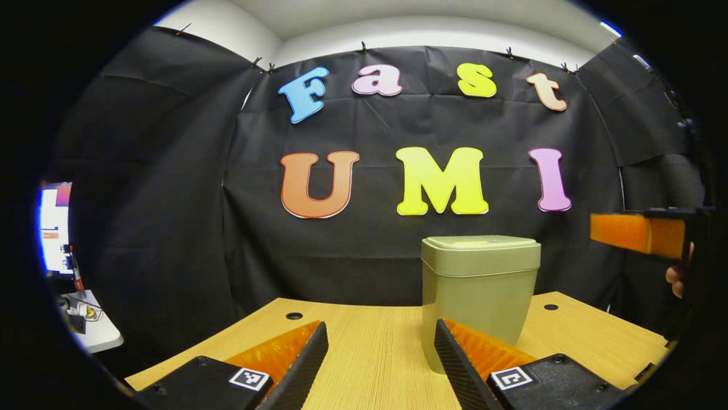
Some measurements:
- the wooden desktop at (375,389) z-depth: 25.4 centimetres.
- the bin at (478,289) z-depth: 27.4 centimetres.
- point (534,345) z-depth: 29.9 centimetres.
